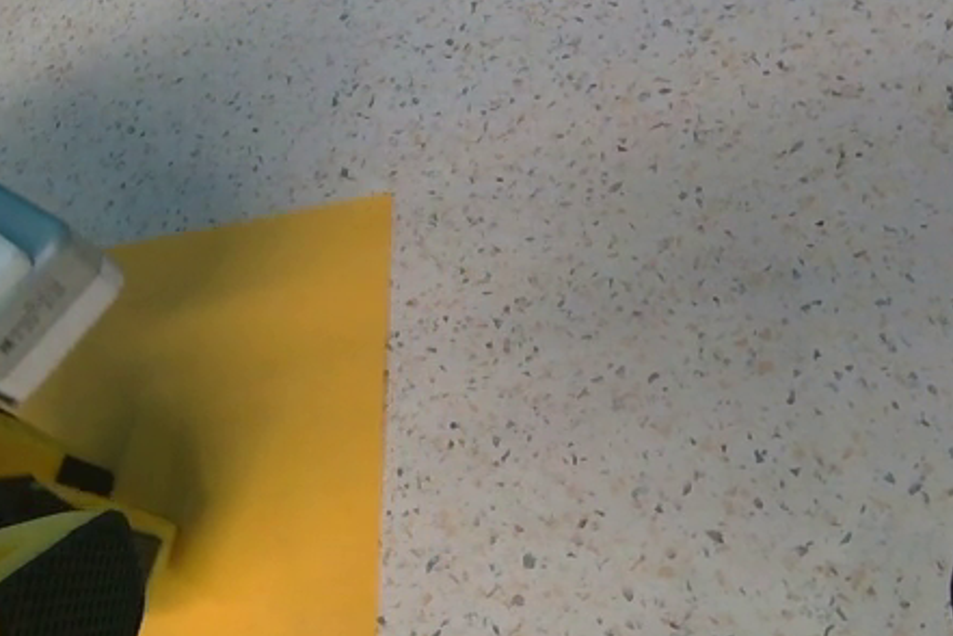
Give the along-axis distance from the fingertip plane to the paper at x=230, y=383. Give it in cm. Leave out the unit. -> 16.3
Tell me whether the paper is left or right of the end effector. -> left
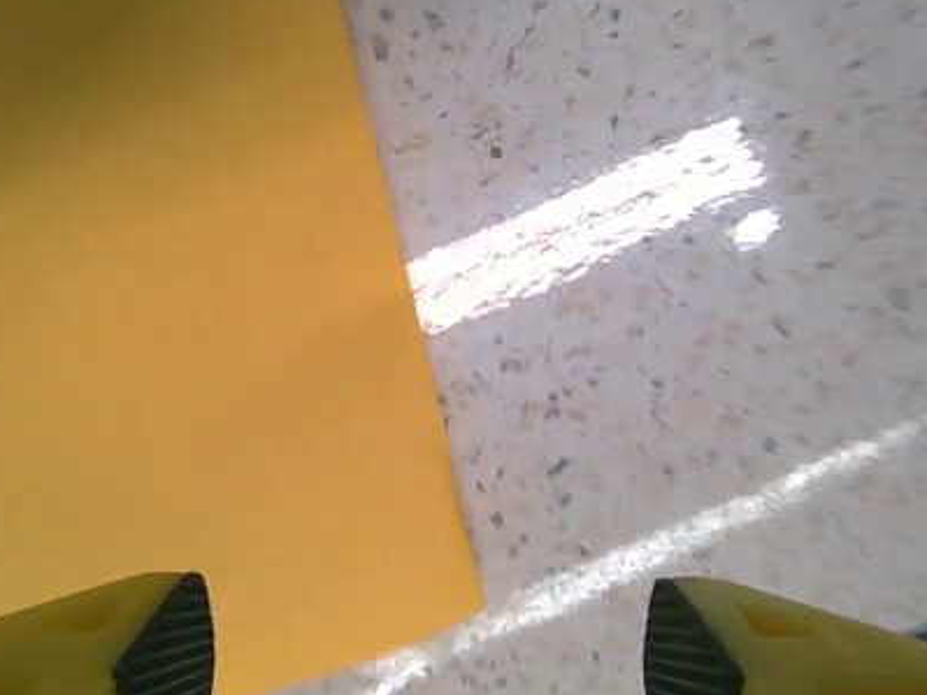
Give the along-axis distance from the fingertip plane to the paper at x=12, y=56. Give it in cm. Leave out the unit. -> 7.4
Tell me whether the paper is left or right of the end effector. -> left
